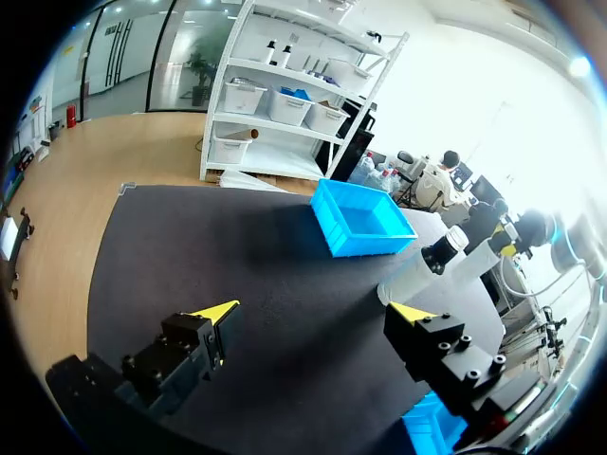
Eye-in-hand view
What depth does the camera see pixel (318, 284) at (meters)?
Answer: About 0.334 metres from the camera.
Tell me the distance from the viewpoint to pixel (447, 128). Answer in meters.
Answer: Somewhere near 2.162 metres.
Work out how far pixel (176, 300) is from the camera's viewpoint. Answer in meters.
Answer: Its depth is about 0.215 metres.
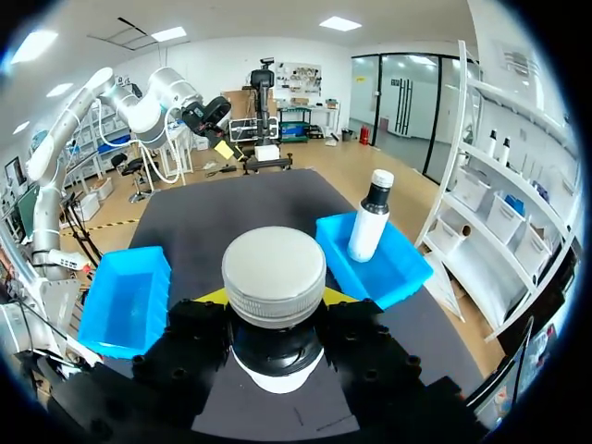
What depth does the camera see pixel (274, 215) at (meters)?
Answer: About 0.550 metres from the camera.
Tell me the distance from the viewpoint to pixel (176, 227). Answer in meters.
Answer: Somewhere near 0.492 metres.
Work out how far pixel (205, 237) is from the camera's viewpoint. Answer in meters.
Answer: Its depth is about 0.469 metres.
